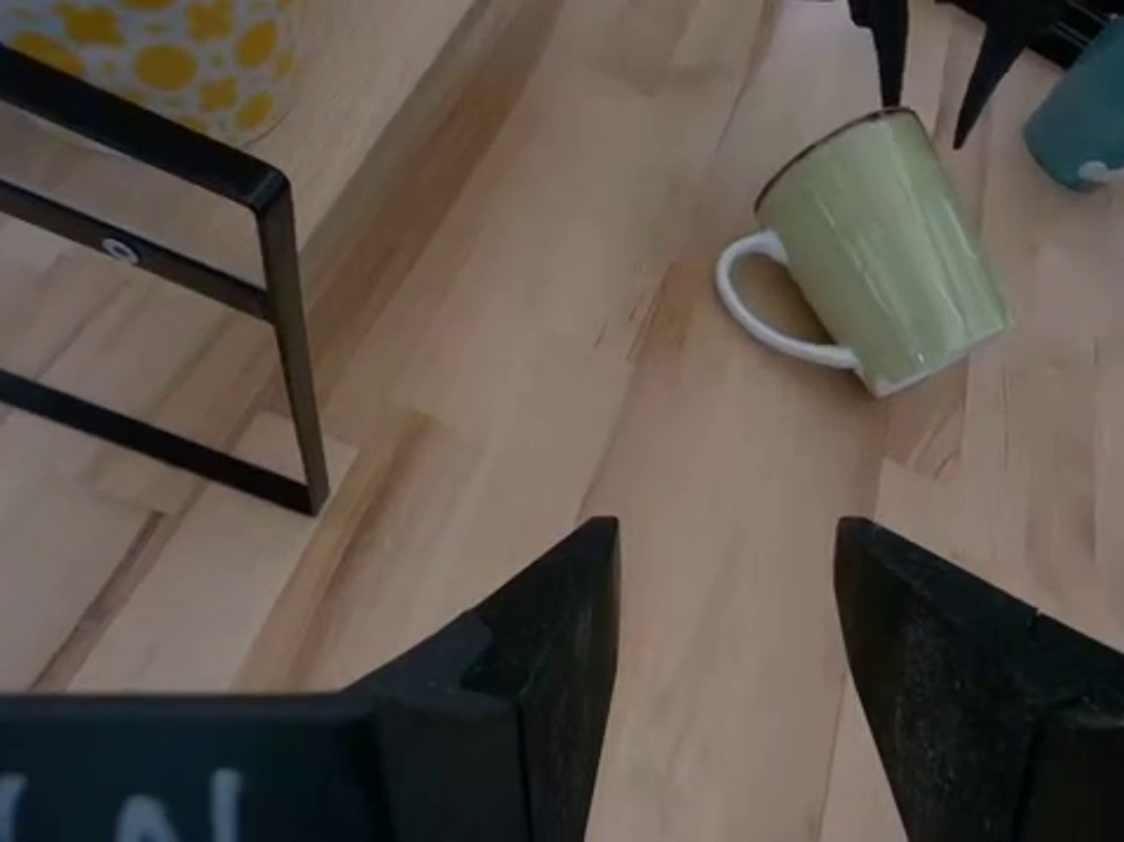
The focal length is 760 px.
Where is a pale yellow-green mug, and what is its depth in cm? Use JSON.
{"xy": [871, 240], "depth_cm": 35.6}
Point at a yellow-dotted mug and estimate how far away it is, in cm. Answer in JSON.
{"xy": [188, 55], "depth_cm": 16.0}
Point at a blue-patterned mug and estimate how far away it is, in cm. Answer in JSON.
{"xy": [1122, 118], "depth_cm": 50.6}
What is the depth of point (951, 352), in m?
0.375
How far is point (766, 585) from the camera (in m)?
0.350
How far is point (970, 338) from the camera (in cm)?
37.2
